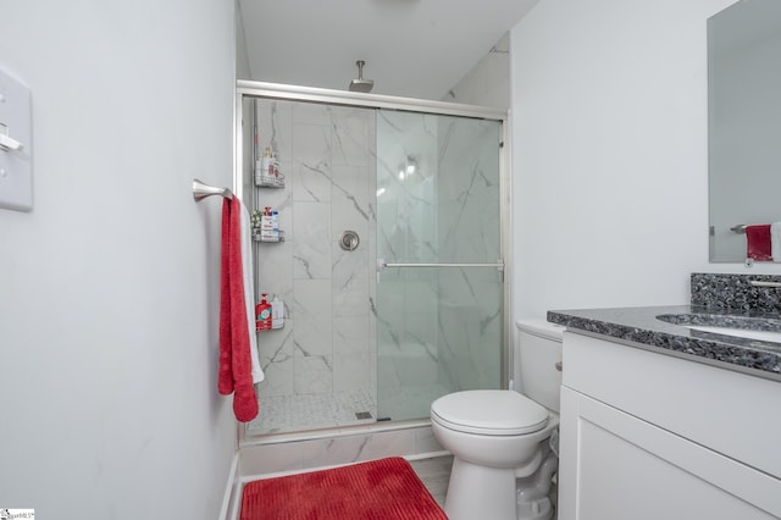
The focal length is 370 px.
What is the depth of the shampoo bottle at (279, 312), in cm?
263.1
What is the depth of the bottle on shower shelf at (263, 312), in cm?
249.4
